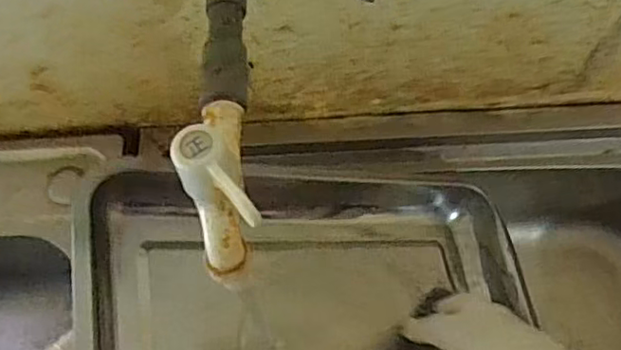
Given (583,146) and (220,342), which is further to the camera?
(583,146)

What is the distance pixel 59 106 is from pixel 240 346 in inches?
11.31

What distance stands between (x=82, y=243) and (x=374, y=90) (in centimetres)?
29.9

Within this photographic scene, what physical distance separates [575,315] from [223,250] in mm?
575

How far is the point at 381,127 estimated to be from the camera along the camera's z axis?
0.64 meters

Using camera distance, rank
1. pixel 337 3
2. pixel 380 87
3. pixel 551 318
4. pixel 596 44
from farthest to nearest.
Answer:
1. pixel 551 318
2. pixel 380 87
3. pixel 596 44
4. pixel 337 3

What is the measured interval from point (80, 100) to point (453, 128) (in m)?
0.36

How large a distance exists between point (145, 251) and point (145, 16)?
17.3cm

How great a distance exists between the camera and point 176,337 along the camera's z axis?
45.6 cm

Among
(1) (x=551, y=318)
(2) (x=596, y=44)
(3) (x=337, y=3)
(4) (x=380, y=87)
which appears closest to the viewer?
(3) (x=337, y=3)

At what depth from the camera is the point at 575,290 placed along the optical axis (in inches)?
29.51

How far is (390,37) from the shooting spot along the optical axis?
0.50m

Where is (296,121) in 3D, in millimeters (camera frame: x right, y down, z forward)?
(-14, -53, 627)

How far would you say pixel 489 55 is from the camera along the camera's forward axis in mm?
534

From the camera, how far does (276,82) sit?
1.861 ft

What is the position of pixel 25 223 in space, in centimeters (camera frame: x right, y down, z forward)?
(-27.5, 4.7, 60.8)

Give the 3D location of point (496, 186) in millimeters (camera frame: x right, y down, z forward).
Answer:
(238, 15, 802)

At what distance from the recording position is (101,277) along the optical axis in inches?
17.14

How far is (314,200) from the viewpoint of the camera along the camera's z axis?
682mm

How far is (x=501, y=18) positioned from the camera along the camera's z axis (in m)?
0.48

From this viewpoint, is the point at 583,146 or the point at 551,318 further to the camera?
the point at 551,318

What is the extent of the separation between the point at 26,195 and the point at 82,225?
0.23 meters

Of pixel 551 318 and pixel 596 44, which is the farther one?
pixel 551 318
